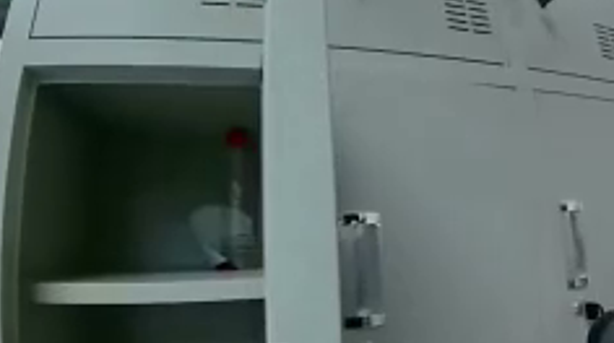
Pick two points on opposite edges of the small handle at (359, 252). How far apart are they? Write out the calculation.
Actual size ≈ 10.8 cm
Edges: (358, 211), (363, 325)
Size in pixels = sqrt((363 - 358)^2 + (325 - 211)^2) = 114 px
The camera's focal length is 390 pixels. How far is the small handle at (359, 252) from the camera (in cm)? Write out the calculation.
Depth = focal length * actual size / size in pixels = 390 * 10.8 / 114 = 36.9 cm
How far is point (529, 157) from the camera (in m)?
0.435
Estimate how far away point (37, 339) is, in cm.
34.2
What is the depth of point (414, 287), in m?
0.366
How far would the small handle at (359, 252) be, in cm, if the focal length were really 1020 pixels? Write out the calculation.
Depth = focal length * actual size / size in pixels = 1020 * 10.8 / 114 = 96.6 cm
